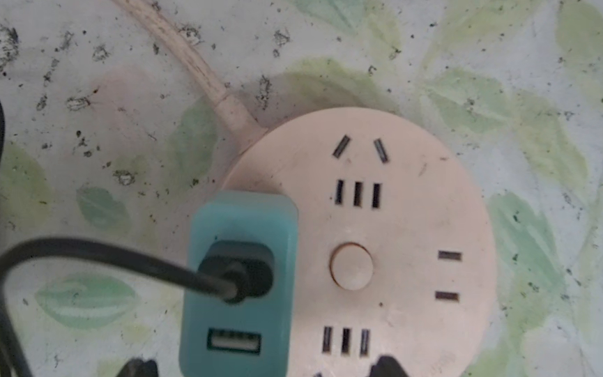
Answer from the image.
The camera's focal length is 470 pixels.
**How far back from the lens is pixel (452, 361)?**
0.168 metres

**For this image, is the camera closer to the round pink socket at (400, 270) or not, when compared with the teal charger at (235, 371)?**
No

**how far away is pixel (305, 281) from the camera in this shot**
0.160 metres

**How much farther than pixel (104, 129) is pixel (551, 154) from the camera?**
0.028 metres

